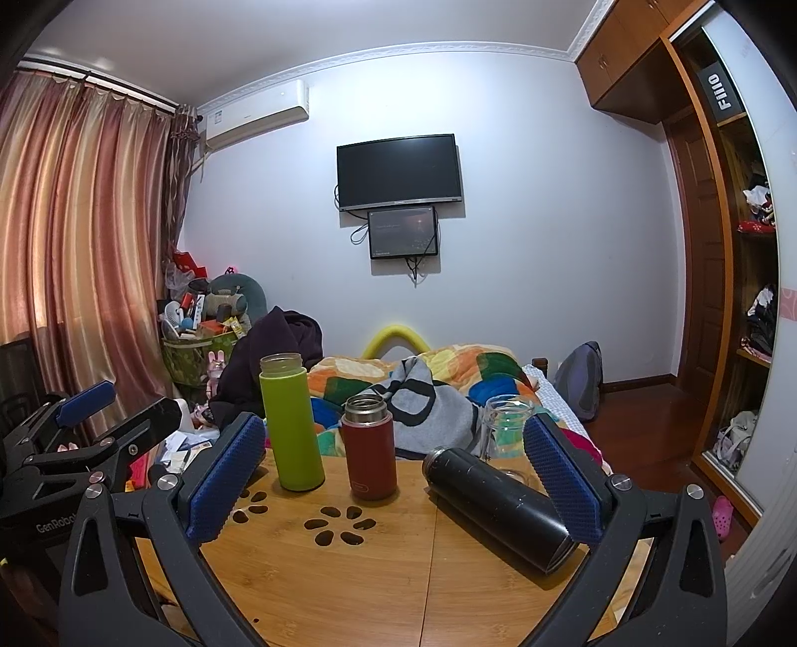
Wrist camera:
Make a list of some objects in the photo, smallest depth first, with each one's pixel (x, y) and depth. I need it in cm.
- red thermos: [366, 428]; 32.9 cm
- clear glass mug: [504, 417]; 33.0 cm
- green bottle: [285, 393]; 34.8 cm
- colorful blanket: [479, 373]; 97.0 cm
- dark purple jacket: [279, 331]; 110.6 cm
- gray backpack: [578, 379]; 155.9 cm
- white air conditioner: [270, 108]; 161.1 cm
- black wall-mounted monitor: [420, 169]; 166.6 cm
- striped curtain: [184, 137]; 168.9 cm
- black wall-mounted monitor: [410, 232]; 174.4 cm

